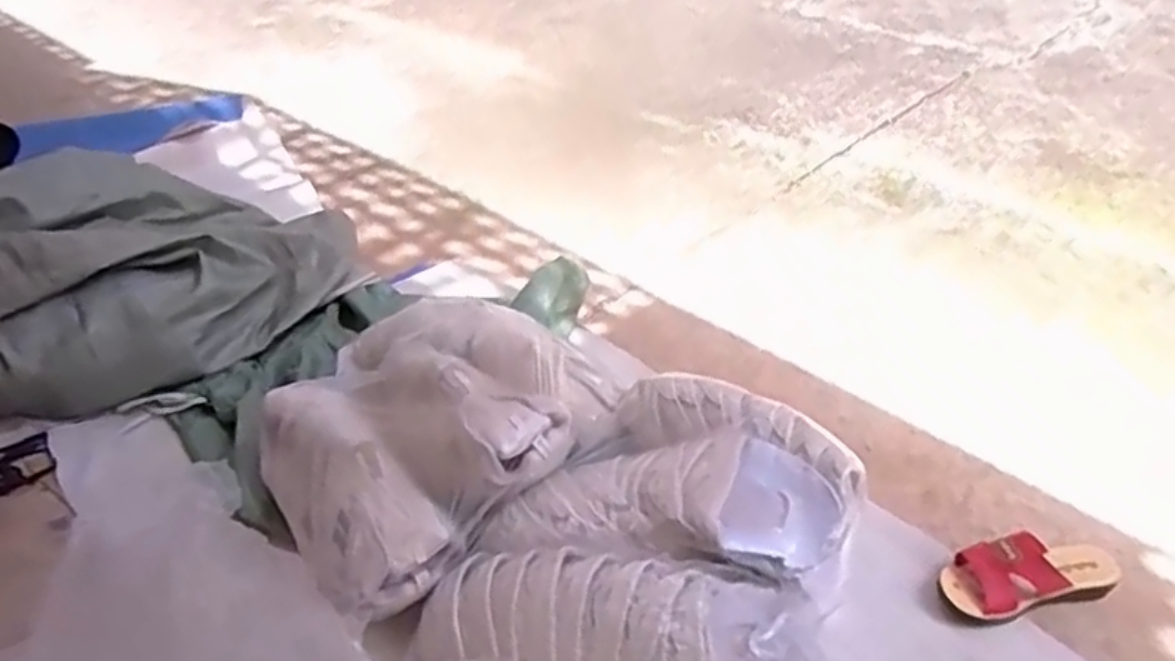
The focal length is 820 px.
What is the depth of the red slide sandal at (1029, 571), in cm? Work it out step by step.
Opposite edges: (941, 594), (1107, 553)
Real size ≈ 20.9 cm
Size in the image = √((1107 - 941)² + (594 - 553)²) = 171 px
Distance = focal length · real size / size in the image = 820 · 20.9 / 171 = 100.2 cm
